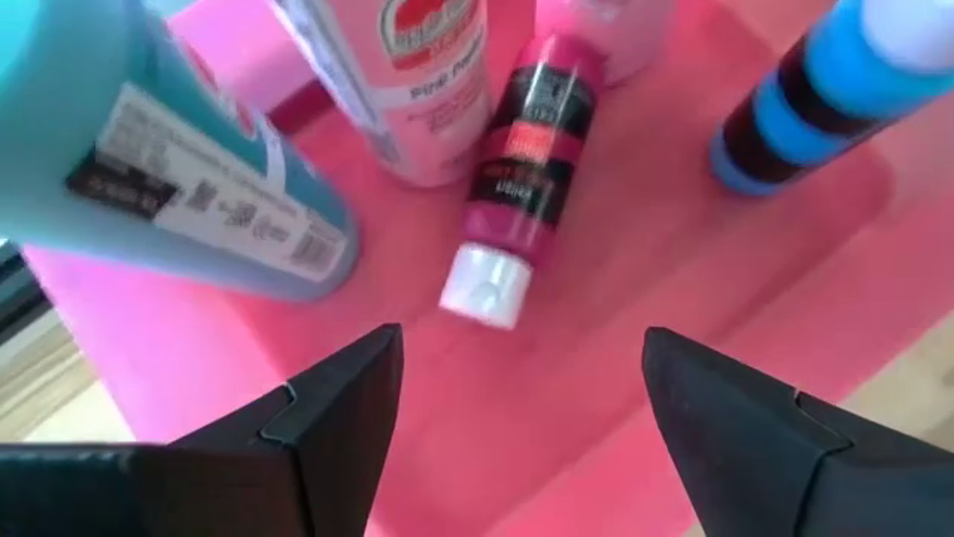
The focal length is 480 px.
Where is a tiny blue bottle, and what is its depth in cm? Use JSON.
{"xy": [157, 181], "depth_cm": 8.1}
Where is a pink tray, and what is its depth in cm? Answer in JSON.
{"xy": [802, 276], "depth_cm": 17.5}
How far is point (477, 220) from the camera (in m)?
0.156
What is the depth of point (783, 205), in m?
0.180
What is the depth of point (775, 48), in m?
0.188
